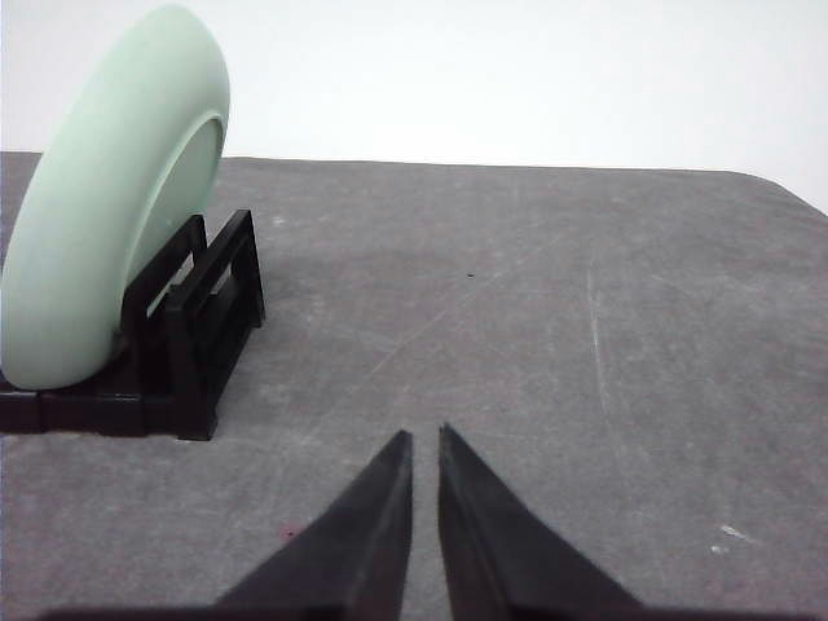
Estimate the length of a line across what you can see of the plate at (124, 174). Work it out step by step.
Actual span ≈ 17.2 cm
Edges: (5, 374), (210, 36)
Apparent span = √((210 - 5)² + (374 - 36)²) = 395 px
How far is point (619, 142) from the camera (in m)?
0.701
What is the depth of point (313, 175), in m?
0.648
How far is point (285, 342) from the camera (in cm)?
37.3
